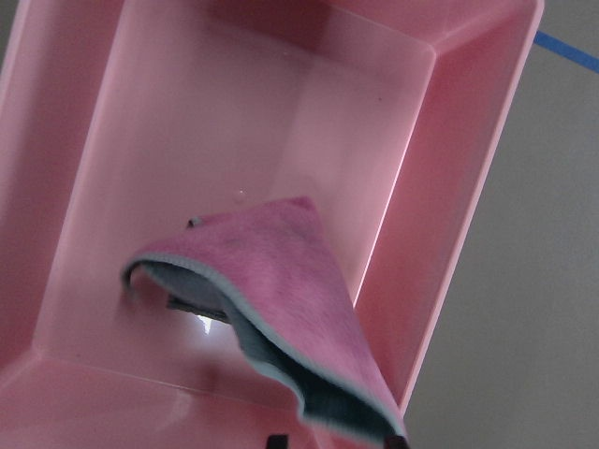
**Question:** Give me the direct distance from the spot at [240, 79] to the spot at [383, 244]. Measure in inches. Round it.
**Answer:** Straight line: 6 inches.

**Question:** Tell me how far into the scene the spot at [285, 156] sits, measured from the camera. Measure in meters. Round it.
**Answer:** I'd say 0.32 meters.

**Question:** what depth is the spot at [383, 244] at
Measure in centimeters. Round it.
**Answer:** I'd estimate 33 centimeters.

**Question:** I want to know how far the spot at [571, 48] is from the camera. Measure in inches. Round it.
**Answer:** Roughly 14 inches.

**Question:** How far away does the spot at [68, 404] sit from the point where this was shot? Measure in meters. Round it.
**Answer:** Its depth is about 0.28 meters.

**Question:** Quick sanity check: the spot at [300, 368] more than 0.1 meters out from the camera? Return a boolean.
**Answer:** True

